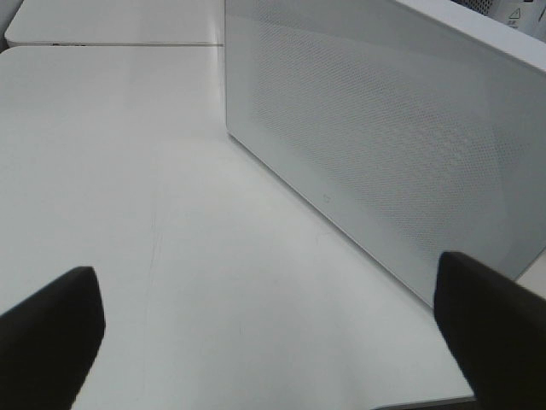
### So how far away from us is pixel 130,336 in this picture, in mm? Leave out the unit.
372

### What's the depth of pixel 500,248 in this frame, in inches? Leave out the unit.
12.2

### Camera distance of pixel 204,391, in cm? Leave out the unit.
34.5

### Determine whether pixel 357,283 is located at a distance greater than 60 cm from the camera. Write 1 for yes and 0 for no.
0

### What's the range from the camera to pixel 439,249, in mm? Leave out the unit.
356

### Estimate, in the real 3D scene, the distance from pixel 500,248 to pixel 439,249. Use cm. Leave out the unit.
5.4

